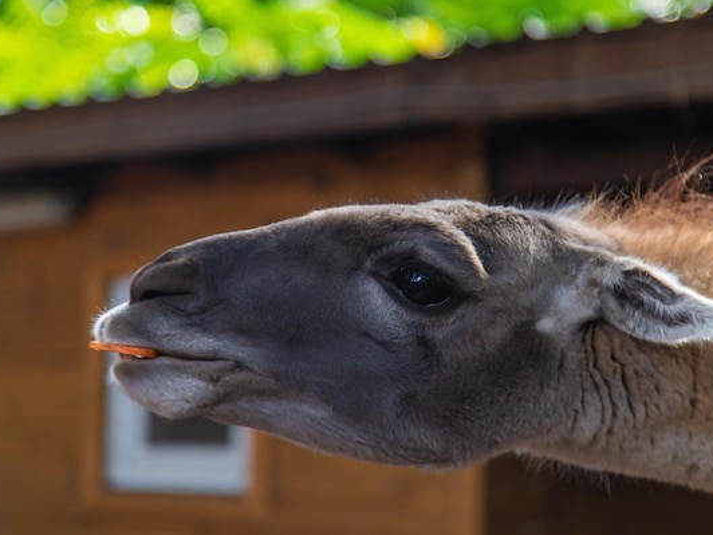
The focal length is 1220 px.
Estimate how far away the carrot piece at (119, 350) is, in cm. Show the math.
Opposite edges: (88, 344), (157, 355)
Physical size ≈ 19.2 cm
Apparent size = √((157 - 88)² + (355 - 344)²) = 70 px
Distance from the camera = focal length · physical size / apparent size = 1220 · 19.2 / 70 = 334.6 cm
